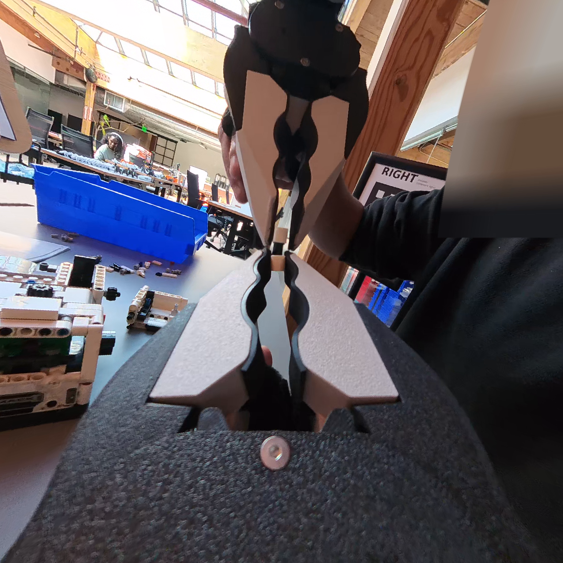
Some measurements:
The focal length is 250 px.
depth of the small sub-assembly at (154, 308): 0.311 m
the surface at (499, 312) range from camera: 0.210 m
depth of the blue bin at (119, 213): 0.468 m
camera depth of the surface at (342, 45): 0.159 m
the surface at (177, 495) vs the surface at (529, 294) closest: the surface at (177, 495)
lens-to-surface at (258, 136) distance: 0.137 m
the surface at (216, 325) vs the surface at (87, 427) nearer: the surface at (87, 427)
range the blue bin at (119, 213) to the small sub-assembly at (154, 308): 0.272 m
